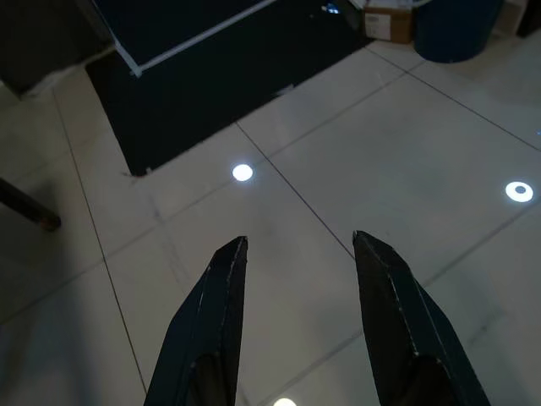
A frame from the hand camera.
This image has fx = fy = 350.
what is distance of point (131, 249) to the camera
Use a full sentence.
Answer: From where the picture was taken, point (131, 249) is about 97.0 centimetres away.
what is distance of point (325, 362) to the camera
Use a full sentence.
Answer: From where the picture was taken, point (325, 362) is about 72.0 centimetres away.
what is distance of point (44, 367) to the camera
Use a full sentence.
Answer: From where the picture was taken, point (44, 367) is about 85.2 centimetres away.
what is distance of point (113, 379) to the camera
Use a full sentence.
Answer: From where the picture was taken, point (113, 379) is about 80.4 centimetres away.
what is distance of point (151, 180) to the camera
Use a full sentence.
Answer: From where the picture was taken, point (151, 180) is about 110.0 centimetres away.
